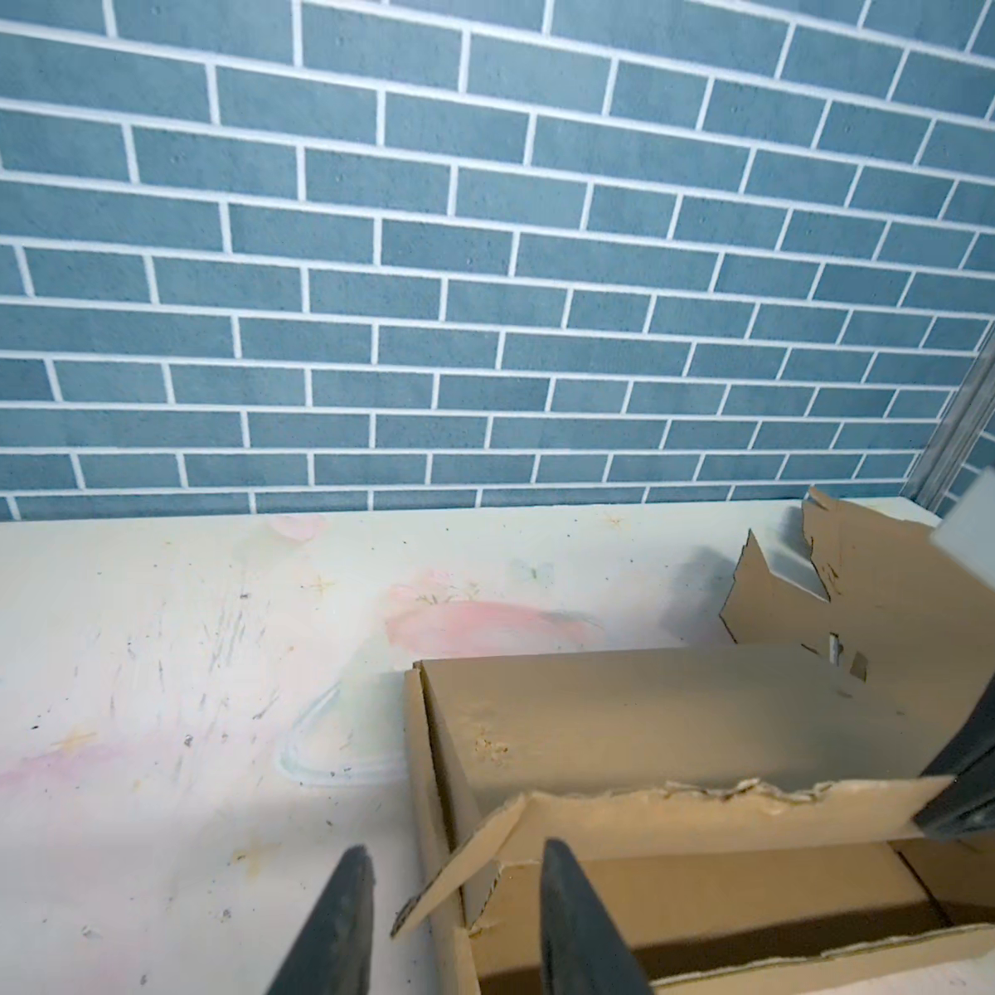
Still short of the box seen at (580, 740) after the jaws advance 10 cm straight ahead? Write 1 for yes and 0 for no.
1
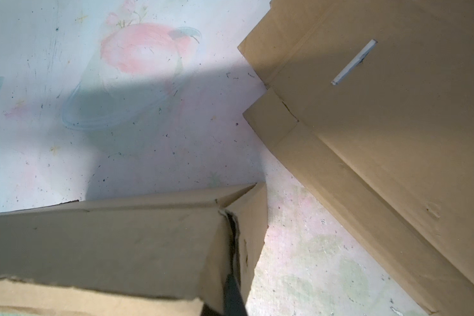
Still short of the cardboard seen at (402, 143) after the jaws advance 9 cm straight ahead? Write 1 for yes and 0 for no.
1
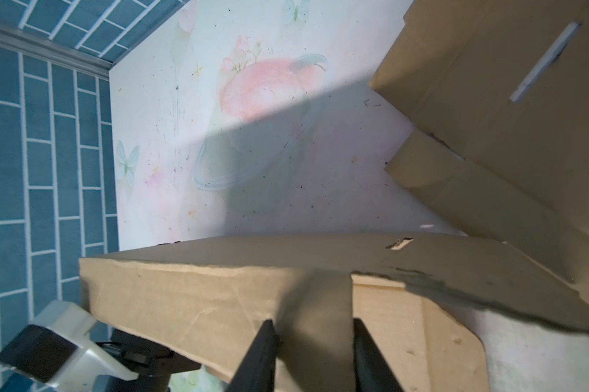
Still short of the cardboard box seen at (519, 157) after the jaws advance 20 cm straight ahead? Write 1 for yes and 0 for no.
0
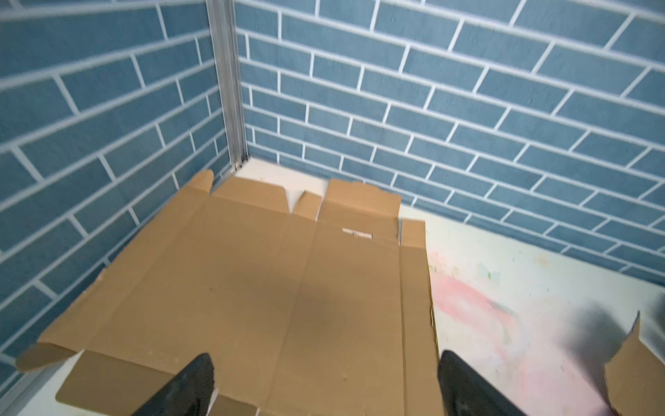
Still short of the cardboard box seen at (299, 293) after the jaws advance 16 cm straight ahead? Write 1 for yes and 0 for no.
1
